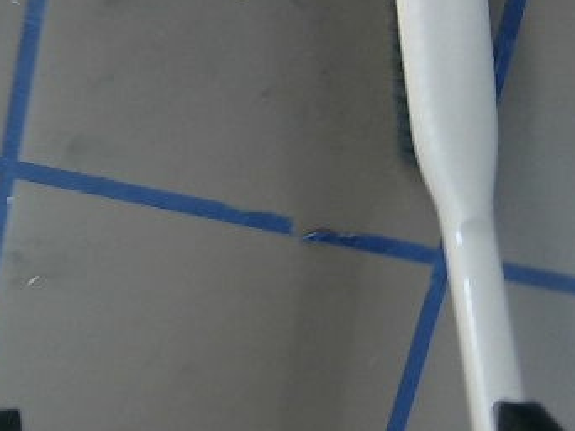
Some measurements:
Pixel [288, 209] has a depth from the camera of 0.41m.
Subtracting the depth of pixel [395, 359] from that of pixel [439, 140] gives -0.08m.
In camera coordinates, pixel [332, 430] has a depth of 0.45m.
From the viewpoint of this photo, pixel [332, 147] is 0.41m away.
